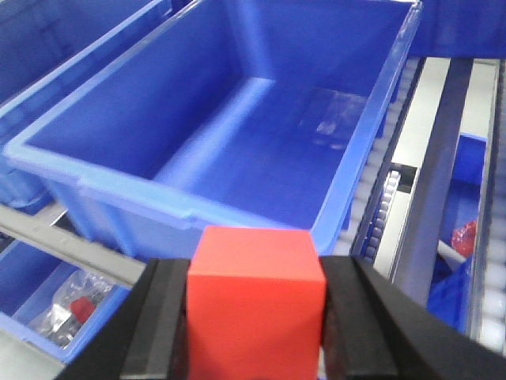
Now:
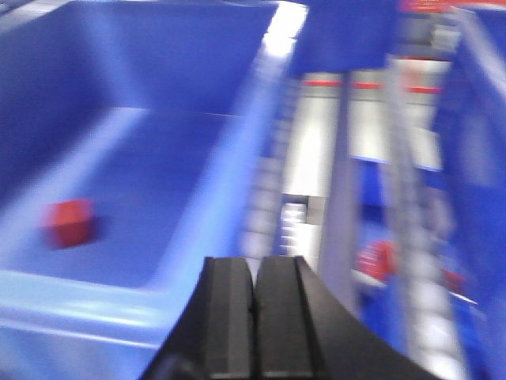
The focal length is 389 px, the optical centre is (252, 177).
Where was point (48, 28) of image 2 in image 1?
[206, 11]
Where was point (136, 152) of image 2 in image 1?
[264, 120]
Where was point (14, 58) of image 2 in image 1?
[183, 40]
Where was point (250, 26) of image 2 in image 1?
[376, 17]
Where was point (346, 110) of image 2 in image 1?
[457, 97]
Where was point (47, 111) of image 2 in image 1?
[200, 80]
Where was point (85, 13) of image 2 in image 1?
out of view
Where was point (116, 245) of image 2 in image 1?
[249, 194]
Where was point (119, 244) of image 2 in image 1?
[251, 193]
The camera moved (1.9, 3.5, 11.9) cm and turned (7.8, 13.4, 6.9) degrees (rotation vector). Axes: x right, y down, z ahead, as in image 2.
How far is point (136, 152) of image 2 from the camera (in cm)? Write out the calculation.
Match in image 1: (264, 120)
Lens distortion: small
With the camera's turn undone = (264, 120) rotated by (-7.8, -13.4, -6.9) degrees = (168, 177)
Disparity in x = 168 - 136 = 32 px
Pixels from centre = 168 - 252 = -84 px
Depth = (focal length * move right - pixels from centre * move ahead) / disparity = (389 * 1.9 - (-84) * 11.9) / 32 = (739.1 - (-999.6)) / 32 = 1738.7 / 32 = 54.3 cm
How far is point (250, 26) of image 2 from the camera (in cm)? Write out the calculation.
Match in image 1: (376, 17)
Lens distortion: small
With the camera's turn undone = (376, 17) rotated by (-7.8, -13.4, -6.9) degrees = (263, 74)
Disparity in y = 74 - 26 = 48 px
Pixels from centre = 74 - 177 = -103 px
Depth = (focal length * move down - pixels from centre * move ahead) / disparity = (389 * 3.5 - (-103) * 11.9) / 48 = (1361.5 - (-1225.7)) / 48 = 2587.2 / 48 = 53.9 cm
